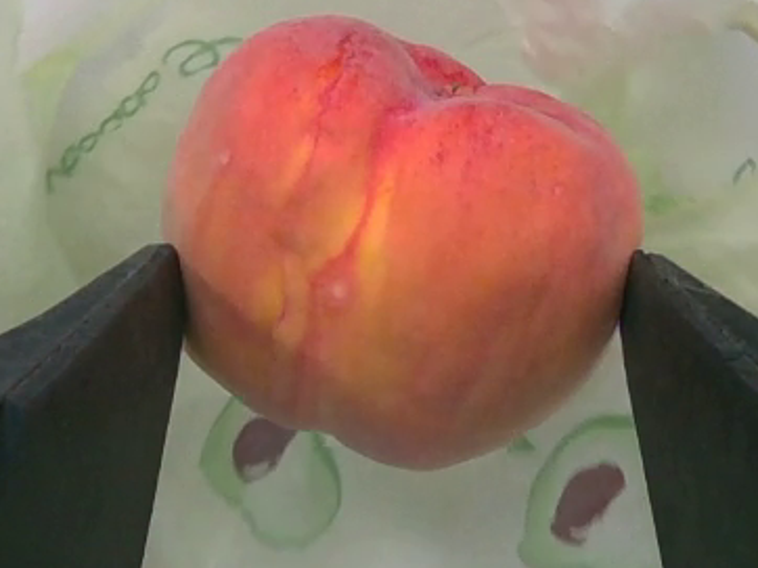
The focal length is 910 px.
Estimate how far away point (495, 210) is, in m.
0.124
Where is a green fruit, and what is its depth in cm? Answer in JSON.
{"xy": [269, 470], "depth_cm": 26.4}
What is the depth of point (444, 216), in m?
0.123
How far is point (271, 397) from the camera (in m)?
0.133
